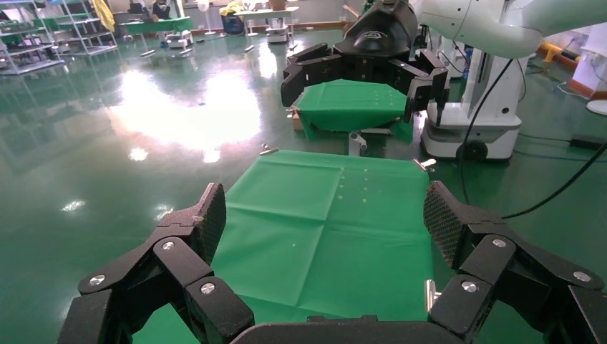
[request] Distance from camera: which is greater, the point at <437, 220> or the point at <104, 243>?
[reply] the point at <104, 243>
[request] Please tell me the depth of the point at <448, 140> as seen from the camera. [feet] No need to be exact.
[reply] roughly 6 feet
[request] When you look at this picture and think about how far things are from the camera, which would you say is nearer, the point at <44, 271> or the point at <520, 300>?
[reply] the point at <520, 300>
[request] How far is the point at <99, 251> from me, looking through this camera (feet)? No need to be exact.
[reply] roughly 5 feet
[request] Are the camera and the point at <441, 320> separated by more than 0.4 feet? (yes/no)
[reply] no
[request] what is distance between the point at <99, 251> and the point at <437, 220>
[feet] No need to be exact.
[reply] roughly 5 feet
